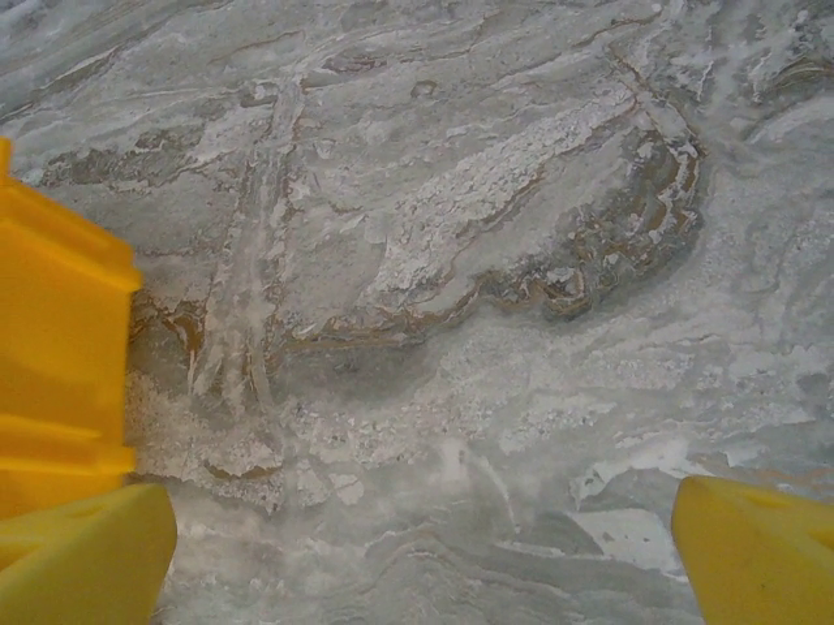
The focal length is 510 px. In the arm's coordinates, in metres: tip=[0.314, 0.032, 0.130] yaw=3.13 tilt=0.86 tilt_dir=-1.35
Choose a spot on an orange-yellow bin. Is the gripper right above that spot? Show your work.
Orange-yellow bin: at (71, 279)
Spot straight below the gripper: (503, 512)
Error right in the image ≈ -0.170 m
Error up in the image ≈ 0.096 m
Image right, in the arm's axes = (cos(yaw), sin(yaw)) = (cos(3.13), sin(3.13)) = (-1.000, 0.012)
Image up, in the arm's axes = (-sin(yaw), cos(yaw)) = (-0.012, -1.000)
Move = error right · image right + error up · image up = -0.170 · (-1.000, 0.012) + 0.096 · (-0.012, -1.000) = (0.169, -0.098) m
Goal = tip + move = (0.314, 0.032) + (0.169, -0.098) = (0.483, -0.066) m
Distance to move = √(0.169² + (-0.098)²) = 0.195 m
Lined up (within 0.02 m)? 0.195 ≥ 0.02, so no
